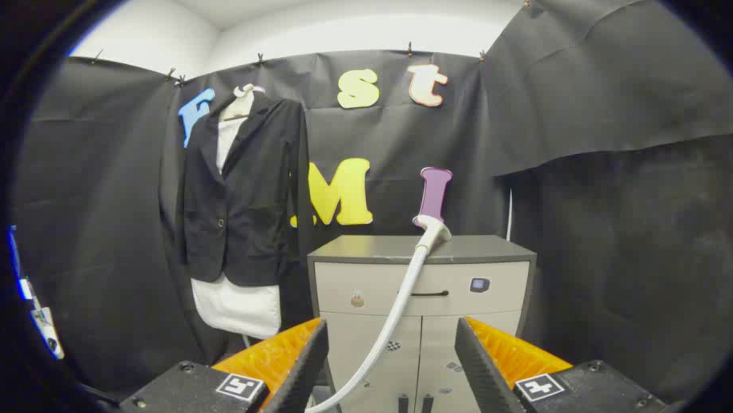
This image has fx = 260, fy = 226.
The camera sees the spot at (450, 267) at a depth of 51.2 centimeters.
Along the camera's viewing axis, the cabinet near (453, 274) is 51.0 centimeters out.
Measured in 3D, the distance from the spot at (319, 37) to the spot at (606, 135) is 145.3 centimeters.
